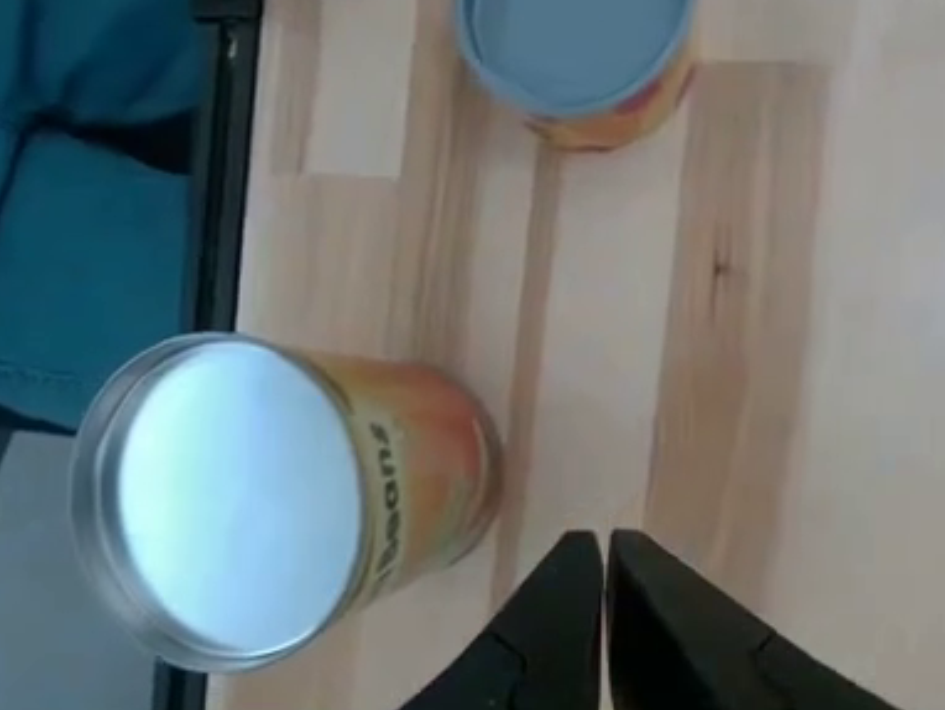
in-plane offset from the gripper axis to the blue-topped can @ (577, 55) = 1 mm to the right, then 74 mm up.
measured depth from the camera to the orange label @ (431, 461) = 191 mm.
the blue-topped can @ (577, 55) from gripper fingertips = 156 mm.
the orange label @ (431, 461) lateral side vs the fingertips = Left.
